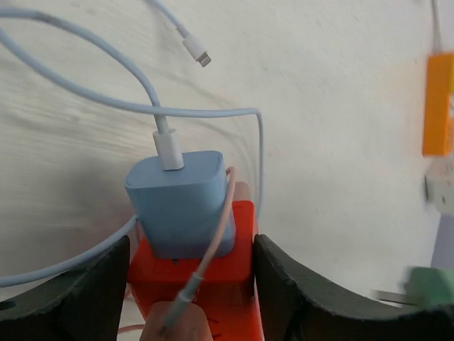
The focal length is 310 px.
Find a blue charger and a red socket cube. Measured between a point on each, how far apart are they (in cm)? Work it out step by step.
Blue charger: pixel (182, 204), depth ≈ 12.1 cm
Red socket cube: pixel (232, 301), depth ≈ 13.6 cm
Difference across the image ≈ 4.9 cm
Depth difference = 13.6 - 12.1 = 1.5 cm
Total distance = sqrt(difference across the image^2 + depth difference^2) = sqrt(4.9^2 + 1.5^2) = 5.1 cm
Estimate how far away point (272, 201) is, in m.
0.28
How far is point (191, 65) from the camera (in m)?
0.21
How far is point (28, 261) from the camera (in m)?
0.16
